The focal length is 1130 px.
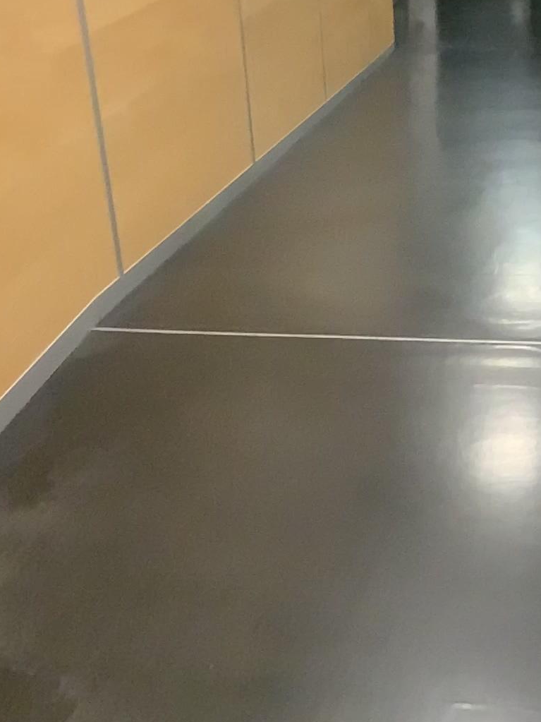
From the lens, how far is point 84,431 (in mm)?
2838

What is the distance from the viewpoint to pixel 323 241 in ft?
13.1

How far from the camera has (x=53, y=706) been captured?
201cm

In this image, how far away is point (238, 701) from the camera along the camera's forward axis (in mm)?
1979

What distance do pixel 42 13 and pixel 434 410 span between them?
1491mm

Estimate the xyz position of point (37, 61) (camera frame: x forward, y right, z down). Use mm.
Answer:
(2992, -628, -805)

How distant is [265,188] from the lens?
472 centimetres

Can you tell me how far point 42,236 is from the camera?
10.2 ft

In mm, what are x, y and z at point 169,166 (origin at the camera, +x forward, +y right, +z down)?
(4104, -370, -711)

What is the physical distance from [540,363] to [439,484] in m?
0.62

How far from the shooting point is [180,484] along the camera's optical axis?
259 centimetres

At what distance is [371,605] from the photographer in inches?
85.0

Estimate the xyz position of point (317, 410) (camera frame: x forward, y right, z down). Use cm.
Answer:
(284, 12, 12)

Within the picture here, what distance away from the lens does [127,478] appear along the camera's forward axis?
263 cm
